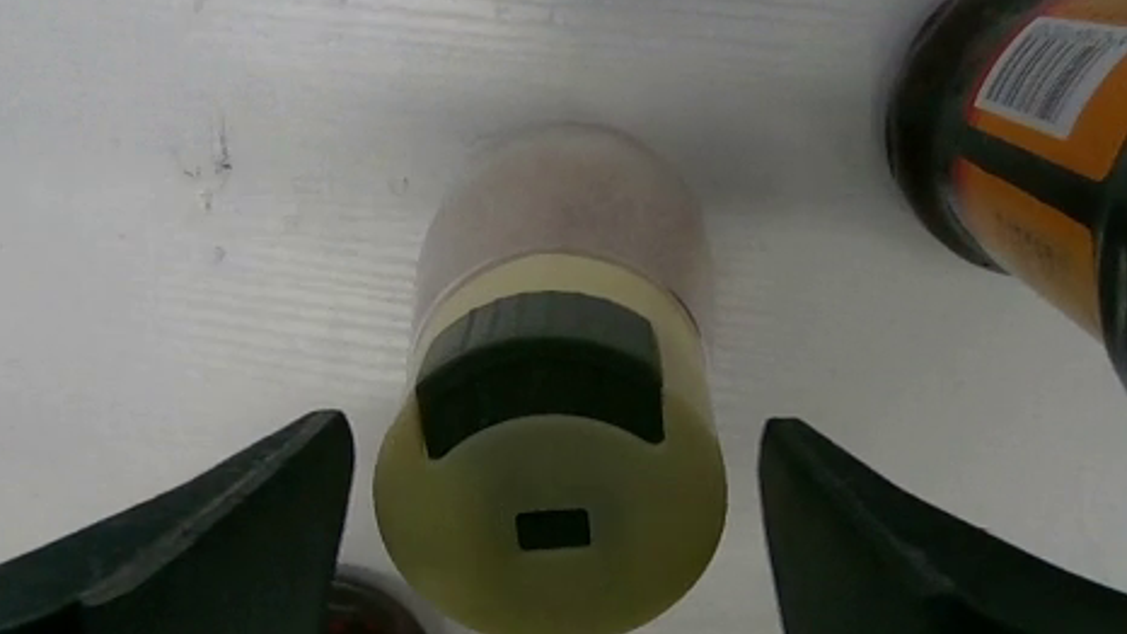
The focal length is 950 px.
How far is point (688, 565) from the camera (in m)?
0.128
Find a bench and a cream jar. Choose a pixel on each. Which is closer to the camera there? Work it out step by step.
Bench: at (68, 93), depth ≈ 20.8 cm
Cream jar: at (552, 540), depth ≈ 12.6 cm
Comparison: 12.6 < 20.8
Closer: cream jar
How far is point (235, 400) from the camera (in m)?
0.235
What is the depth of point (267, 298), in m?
0.226
